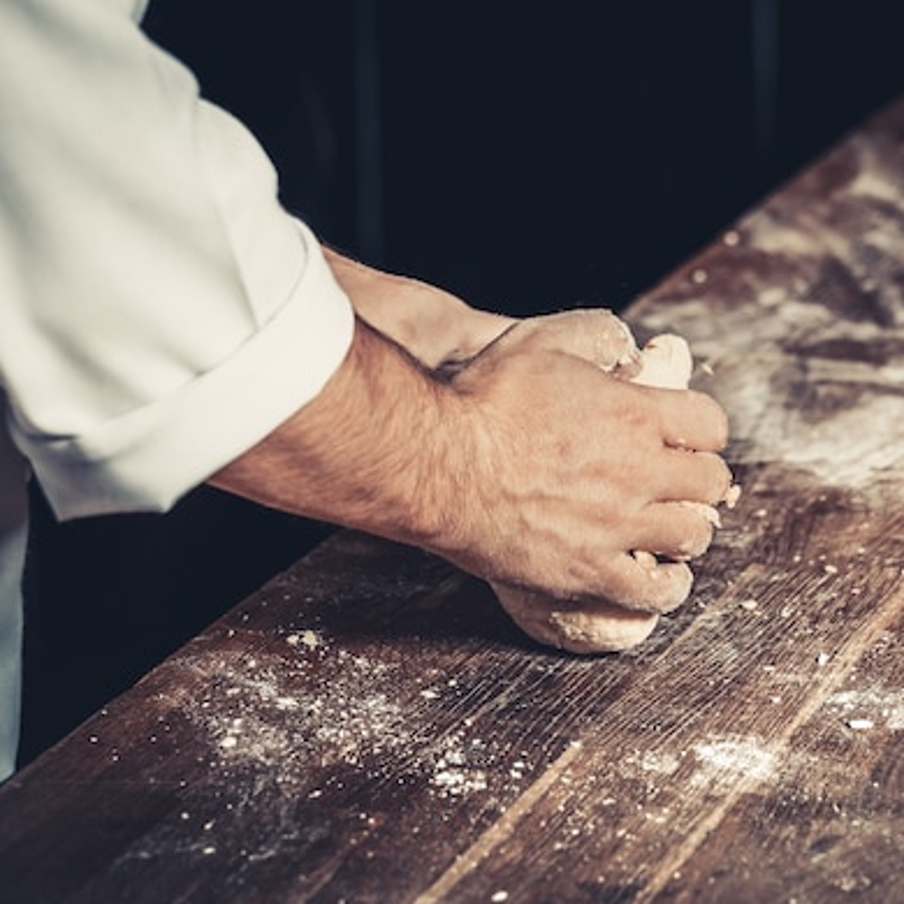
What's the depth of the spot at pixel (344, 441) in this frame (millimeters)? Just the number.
966
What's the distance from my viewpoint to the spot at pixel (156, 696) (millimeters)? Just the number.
1028
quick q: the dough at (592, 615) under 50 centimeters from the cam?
No
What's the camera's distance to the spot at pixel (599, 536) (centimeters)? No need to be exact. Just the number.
103
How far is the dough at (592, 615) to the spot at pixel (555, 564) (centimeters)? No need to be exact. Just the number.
3
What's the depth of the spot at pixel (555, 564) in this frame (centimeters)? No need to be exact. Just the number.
102
